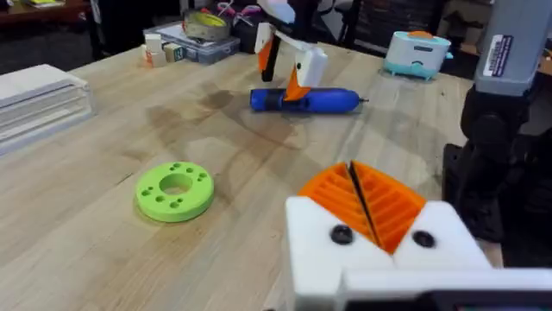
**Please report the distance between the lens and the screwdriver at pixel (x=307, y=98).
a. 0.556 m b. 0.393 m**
a

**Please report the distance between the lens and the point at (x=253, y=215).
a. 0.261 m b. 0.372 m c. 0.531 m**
b

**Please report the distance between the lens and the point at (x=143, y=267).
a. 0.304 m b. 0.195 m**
a

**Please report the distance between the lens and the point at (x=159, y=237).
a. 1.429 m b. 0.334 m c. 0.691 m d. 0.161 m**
b

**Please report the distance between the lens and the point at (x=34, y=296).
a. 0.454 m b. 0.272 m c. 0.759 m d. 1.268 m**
b

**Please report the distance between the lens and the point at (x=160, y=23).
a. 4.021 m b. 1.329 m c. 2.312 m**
c

